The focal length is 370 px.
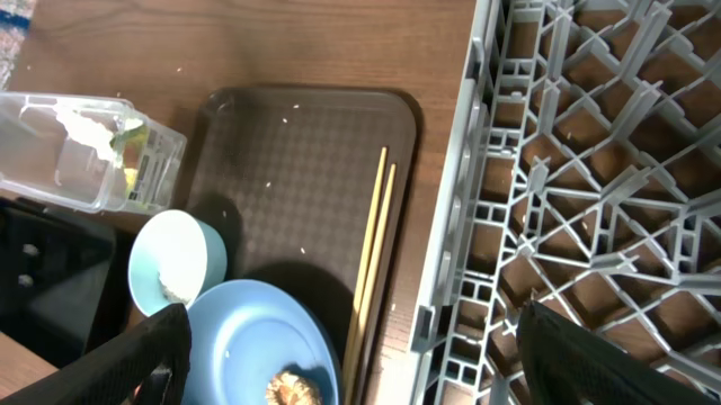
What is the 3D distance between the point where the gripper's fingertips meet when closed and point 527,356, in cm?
4.1

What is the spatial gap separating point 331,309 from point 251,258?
0.114 meters

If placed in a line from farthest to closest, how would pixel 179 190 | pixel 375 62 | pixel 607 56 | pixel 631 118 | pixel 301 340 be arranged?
pixel 179 190, pixel 375 62, pixel 301 340, pixel 607 56, pixel 631 118

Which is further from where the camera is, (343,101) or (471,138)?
(343,101)

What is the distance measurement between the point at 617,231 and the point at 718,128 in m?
0.096

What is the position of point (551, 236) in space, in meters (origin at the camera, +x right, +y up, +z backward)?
(0.157, -0.029, -0.295)

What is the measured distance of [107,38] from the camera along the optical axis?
626 millimetres

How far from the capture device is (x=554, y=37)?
0.265 meters

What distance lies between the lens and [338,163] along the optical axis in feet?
1.289

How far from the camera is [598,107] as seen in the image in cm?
30.3

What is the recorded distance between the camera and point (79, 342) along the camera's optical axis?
0.495 metres

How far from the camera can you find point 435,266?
0.239 m

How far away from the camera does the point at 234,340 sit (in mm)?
395

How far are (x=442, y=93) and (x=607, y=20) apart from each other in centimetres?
14.9

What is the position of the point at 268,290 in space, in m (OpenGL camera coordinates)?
(-0.085, -0.087, -0.352)

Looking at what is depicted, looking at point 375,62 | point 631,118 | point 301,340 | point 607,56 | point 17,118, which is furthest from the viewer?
point 17,118

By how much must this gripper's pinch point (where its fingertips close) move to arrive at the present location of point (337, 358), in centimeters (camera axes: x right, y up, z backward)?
(-1.7, -10.3, -22.3)

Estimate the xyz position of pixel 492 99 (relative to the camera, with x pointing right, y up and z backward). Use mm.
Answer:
(123, 91, -329)

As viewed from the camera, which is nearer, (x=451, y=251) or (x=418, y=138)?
(x=451, y=251)

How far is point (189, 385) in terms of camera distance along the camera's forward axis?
8.3 cm

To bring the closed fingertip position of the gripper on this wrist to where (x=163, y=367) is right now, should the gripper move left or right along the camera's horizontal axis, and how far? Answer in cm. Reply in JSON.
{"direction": "left", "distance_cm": 3.8}

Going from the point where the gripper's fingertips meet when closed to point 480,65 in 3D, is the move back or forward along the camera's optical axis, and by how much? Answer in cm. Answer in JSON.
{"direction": "forward", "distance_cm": 17.7}

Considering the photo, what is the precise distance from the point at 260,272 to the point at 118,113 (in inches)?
9.86

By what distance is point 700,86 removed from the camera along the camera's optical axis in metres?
0.276

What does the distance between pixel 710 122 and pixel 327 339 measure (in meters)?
0.334

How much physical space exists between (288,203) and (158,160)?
0.182 m

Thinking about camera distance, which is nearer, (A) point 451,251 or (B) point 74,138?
(A) point 451,251
